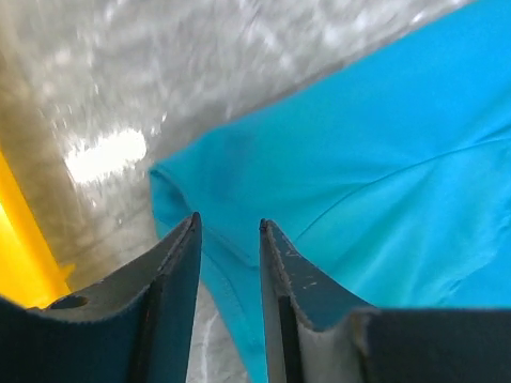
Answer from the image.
- lens-to-teal cloth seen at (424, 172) distance: 10.5 inches
- fingertip-to-teal cloth lateral offset: Right: 4.7 inches
